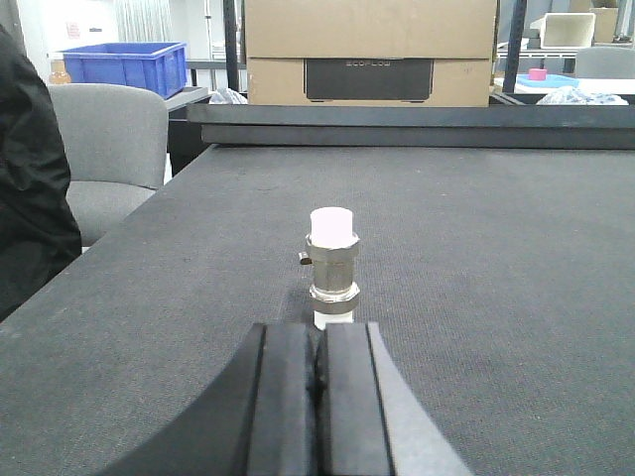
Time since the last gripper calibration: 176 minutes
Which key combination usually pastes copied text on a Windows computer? Ctrl+V
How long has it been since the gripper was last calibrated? 176 minutes
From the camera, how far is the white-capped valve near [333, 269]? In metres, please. 0.358 m, roughly.
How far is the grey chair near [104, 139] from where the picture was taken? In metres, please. That's 1.252 m.
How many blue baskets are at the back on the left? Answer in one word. One
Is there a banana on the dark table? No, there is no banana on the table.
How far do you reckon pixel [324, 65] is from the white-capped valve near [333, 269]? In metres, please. Close to 0.782 m.
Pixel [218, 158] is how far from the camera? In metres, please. Roughly 0.900 m.
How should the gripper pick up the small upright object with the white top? Close the fingers gently around its sides and lift it straight up so it doesn't tip over.
